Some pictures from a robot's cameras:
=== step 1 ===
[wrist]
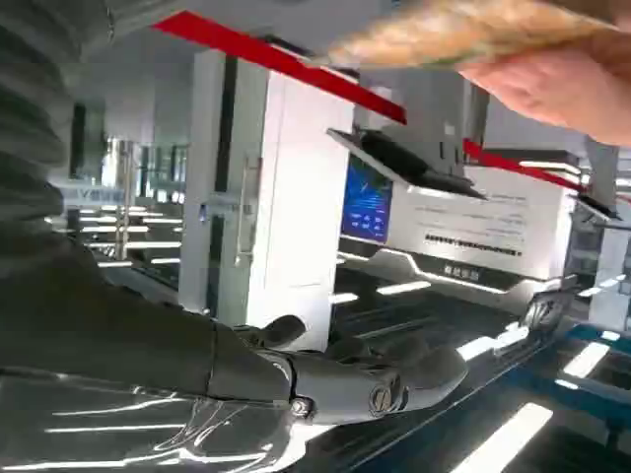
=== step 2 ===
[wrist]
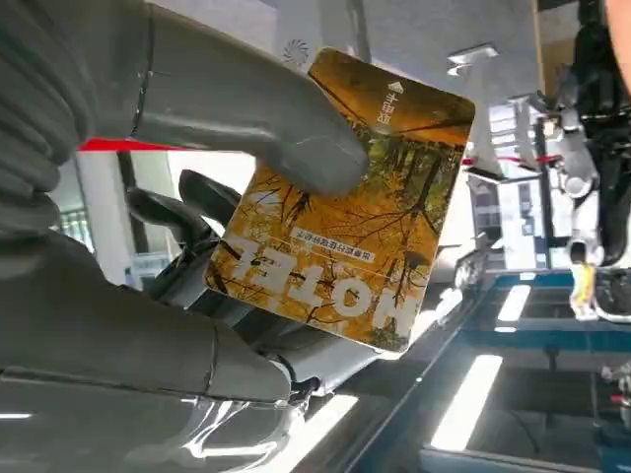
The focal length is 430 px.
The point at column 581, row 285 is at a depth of 184.7 cm.
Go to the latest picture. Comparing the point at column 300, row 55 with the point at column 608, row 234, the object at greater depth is the point at column 608, row 234.
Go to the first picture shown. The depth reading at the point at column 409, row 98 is 113.1 cm.
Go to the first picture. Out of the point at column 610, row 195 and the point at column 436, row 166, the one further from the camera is the point at column 610, row 195.
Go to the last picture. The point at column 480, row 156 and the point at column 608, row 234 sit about 183.7 cm from each other.
